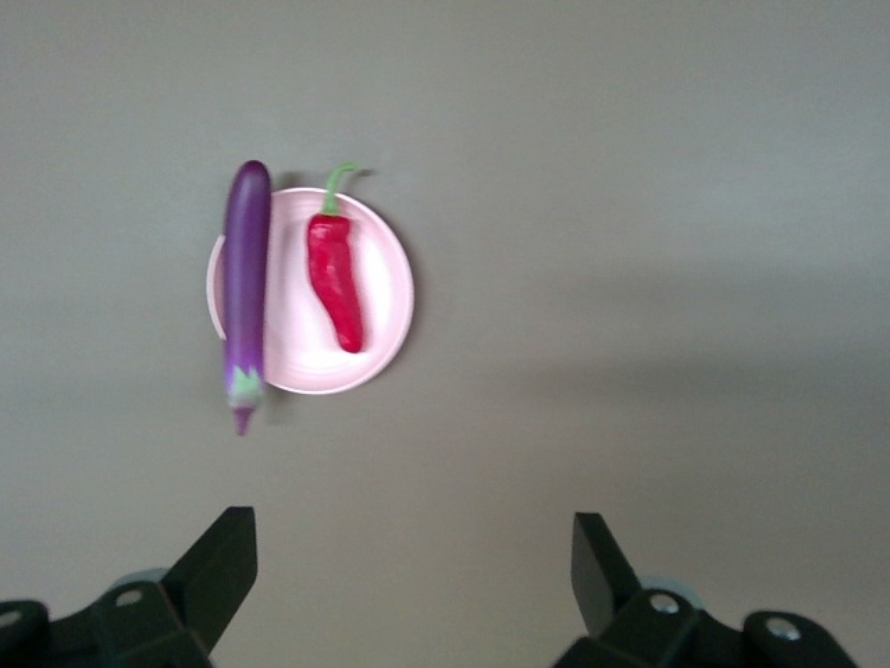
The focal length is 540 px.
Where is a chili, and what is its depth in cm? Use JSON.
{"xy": [337, 287], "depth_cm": 50.0}
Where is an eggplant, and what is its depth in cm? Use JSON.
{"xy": [246, 287], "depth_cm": 47.8}
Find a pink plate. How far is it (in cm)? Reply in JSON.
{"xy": [383, 279], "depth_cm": 52.3}
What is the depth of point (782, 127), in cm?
48.9
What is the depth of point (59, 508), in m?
0.595
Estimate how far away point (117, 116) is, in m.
0.516
